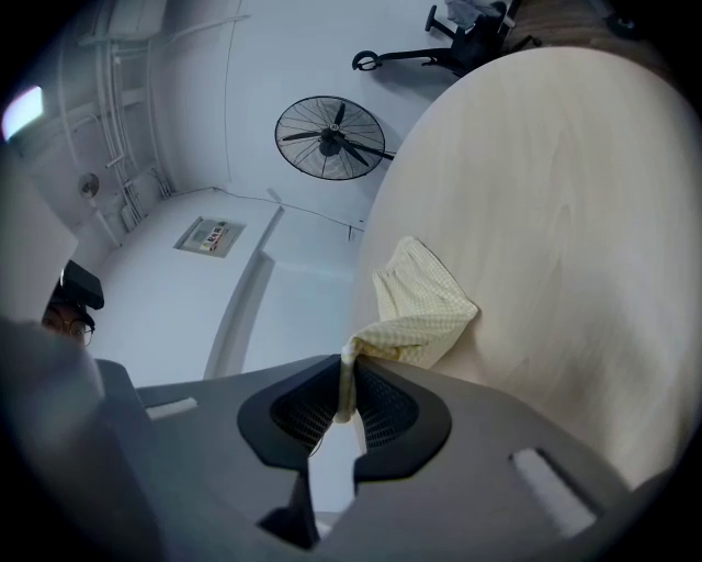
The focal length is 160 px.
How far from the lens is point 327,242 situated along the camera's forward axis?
5.095ft

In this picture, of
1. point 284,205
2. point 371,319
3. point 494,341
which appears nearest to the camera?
point 494,341

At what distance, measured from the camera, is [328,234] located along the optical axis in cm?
159.9

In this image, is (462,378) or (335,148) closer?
(462,378)

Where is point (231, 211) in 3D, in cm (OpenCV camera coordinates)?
(-119.8, -63.6, 138.3)

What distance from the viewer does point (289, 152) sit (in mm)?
862

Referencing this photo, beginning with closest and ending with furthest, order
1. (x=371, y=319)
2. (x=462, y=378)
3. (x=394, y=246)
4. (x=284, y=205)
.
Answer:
1. (x=462, y=378)
2. (x=394, y=246)
3. (x=371, y=319)
4. (x=284, y=205)

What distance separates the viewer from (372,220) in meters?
0.71

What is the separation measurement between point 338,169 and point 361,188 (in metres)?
0.62

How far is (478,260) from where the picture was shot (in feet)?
0.58

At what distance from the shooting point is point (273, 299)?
45.69 inches

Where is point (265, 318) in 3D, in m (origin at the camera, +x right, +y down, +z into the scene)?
(-0.603, 0.308, 1.066)

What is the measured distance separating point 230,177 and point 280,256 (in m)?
1.12

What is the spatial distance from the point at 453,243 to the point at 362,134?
124.9 centimetres

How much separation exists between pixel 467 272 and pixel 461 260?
2.2cm

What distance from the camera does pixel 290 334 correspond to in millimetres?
1056

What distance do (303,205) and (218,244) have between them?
91.7cm

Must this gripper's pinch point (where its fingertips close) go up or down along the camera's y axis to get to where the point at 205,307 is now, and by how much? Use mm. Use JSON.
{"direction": "down", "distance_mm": 157}

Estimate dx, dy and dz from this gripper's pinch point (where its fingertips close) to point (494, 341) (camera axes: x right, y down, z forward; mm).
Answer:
(158, 18, 30)

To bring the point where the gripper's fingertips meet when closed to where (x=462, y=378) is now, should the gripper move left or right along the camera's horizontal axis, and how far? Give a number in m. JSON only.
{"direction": "right", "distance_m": 0.142}

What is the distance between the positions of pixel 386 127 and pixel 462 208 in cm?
146.0

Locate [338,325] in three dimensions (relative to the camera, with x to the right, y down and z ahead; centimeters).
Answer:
(-10.0, 37.0, 118.3)

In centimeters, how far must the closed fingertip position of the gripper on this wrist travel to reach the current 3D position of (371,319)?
41.9

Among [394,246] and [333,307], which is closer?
[394,246]

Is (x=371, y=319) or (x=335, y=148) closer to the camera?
(x=371, y=319)

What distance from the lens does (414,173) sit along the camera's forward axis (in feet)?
1.23

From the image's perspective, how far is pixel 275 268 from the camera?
1.31 meters
